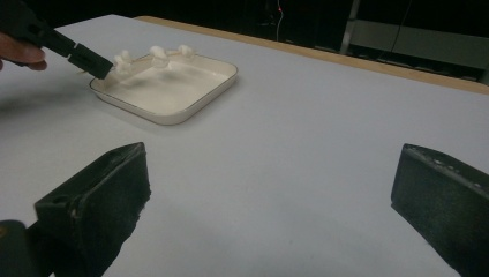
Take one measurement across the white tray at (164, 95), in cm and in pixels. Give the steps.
True size ≈ 16.4 cm
Opposite edges: (93, 90), (224, 90)
Size in pixels = 224 - 93 = 131 px
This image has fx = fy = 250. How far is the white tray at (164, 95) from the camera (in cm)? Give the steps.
Distance = focal length * true size / size in pixels = 250 * 16.4 / 131 = 31.3 cm
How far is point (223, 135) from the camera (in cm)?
26.1
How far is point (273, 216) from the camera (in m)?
0.188
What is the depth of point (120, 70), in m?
0.339
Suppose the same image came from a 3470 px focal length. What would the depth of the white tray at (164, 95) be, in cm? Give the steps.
Distance = focal length * true size / size in pixels = 3470 * 16.4 / 131 = 434.4 cm
